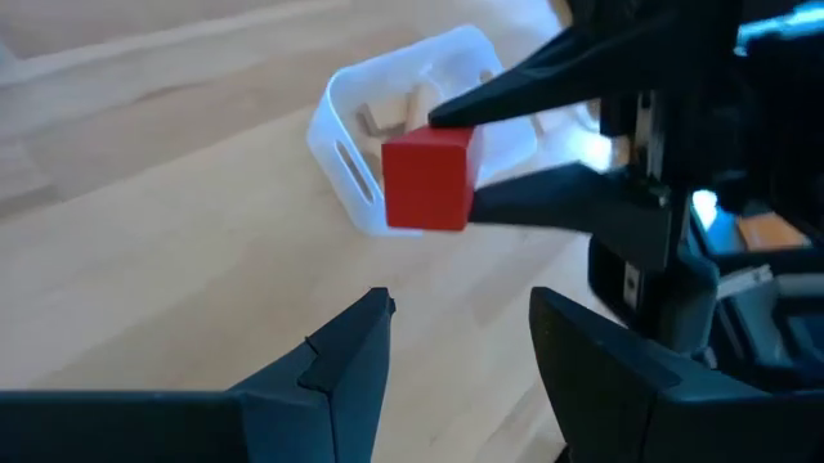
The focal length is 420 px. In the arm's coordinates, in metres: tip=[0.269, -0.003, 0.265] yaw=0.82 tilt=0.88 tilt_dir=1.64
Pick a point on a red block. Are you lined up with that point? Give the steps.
Red block: pixel (433, 154)
Spot straight below the gripper: (205, 329)
Offset right in the image ≈ -0.002 m
Offset up in the image ≈ 0.045 m
Image right, in the arm's axes = (cos(yaw), sin(yaw)) = (cos(0.82), sin(0.82)) = (0.682, 0.731)
Image up, in the arm's axes = (-sin(yaw), cos(yaw)) = (-0.731, 0.682)
Move = offset right * image right + offset up * image up = -0.002 * (0.682, 0.731) + 0.045 * (-0.731, 0.682) = (-0.034, 0.029) m
Target = tip + move = (0.269, -0.003) + (-0.034, 0.029) = (0.235, 0.026) m
Distance to move = sqrt((-0.034)^2 + 0.029^2) = 0.045 m
Lined up (within 0.02 m)? 0.045 >= 0.02, so no
